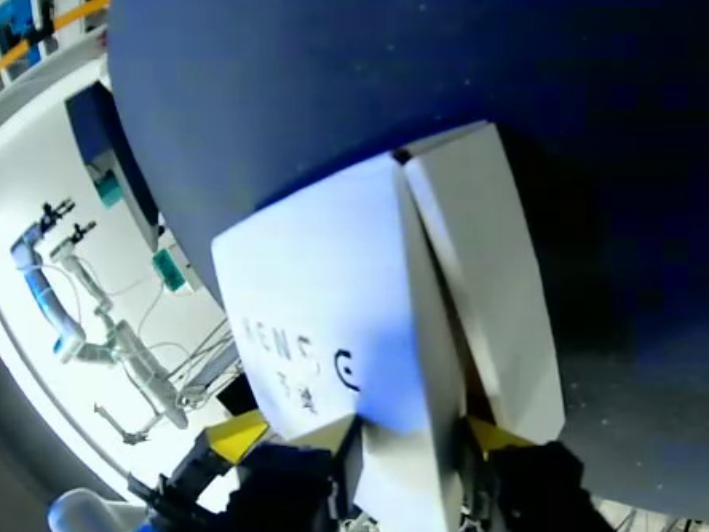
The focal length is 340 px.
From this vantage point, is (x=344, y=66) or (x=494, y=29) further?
(x=344, y=66)

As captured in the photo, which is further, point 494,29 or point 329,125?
point 329,125

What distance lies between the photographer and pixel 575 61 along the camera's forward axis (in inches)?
2.21

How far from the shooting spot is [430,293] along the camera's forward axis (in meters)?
0.079

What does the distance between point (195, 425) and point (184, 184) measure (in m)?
3.273

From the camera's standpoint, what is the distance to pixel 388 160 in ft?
0.232

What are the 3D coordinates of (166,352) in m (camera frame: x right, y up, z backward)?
(-1.776, -0.749, -2.694)

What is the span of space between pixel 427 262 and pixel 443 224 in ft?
0.034

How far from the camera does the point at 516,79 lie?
71 mm

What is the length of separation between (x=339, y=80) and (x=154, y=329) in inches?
125.91

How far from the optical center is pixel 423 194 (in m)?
0.070

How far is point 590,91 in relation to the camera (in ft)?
0.190

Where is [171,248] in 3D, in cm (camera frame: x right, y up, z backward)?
(-153.0, 16.7, -249.0)

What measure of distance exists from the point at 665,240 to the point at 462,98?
71mm

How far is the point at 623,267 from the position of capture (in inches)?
2.93

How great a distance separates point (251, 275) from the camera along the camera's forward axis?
168mm

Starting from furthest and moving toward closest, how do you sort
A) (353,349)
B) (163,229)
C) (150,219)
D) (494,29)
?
(163,229) → (150,219) → (353,349) → (494,29)

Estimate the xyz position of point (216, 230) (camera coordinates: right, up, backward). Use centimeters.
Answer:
(-15.8, 4.1, -35.7)

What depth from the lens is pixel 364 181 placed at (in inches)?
3.05

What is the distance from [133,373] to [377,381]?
1.642m

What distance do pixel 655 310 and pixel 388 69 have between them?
116 mm

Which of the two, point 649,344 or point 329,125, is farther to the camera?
point 329,125

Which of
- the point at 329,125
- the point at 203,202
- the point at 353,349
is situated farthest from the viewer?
the point at 203,202
